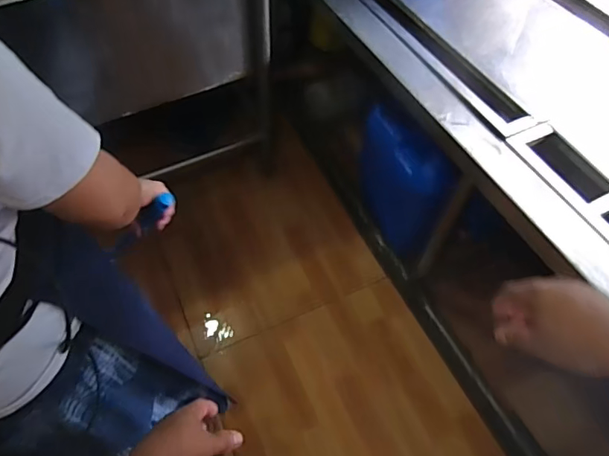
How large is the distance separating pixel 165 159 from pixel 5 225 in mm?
1119

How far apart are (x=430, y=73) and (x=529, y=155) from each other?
0.293 meters

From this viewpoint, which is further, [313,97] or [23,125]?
[313,97]

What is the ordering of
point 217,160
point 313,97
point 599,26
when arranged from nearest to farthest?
point 599,26, point 217,160, point 313,97

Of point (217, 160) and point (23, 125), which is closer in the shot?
point (23, 125)

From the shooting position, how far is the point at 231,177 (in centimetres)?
173.2

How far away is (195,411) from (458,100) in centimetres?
86.2

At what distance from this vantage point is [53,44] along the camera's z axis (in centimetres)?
106.4

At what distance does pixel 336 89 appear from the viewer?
1858 mm

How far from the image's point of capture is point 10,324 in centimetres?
50.4

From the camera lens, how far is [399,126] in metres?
1.420

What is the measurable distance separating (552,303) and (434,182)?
0.920 meters

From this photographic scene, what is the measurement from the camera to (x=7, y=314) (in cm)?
49.8

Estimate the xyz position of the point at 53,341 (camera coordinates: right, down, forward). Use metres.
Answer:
(-0.285, 0.127, 0.554)

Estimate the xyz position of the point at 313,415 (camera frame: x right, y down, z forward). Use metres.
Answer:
(0.017, 0.492, 1.401)

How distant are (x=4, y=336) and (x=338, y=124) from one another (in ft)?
5.145

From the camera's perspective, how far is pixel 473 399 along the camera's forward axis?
1.517 m

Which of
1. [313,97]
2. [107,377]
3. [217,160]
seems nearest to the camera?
[107,377]

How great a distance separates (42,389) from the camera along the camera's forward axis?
57.9 centimetres

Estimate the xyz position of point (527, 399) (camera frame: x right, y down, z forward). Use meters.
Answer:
(0.592, 0.452, 1.480)

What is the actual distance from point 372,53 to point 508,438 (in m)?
1.086

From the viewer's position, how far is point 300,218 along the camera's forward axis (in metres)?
1.687

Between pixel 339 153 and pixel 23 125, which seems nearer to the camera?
pixel 23 125
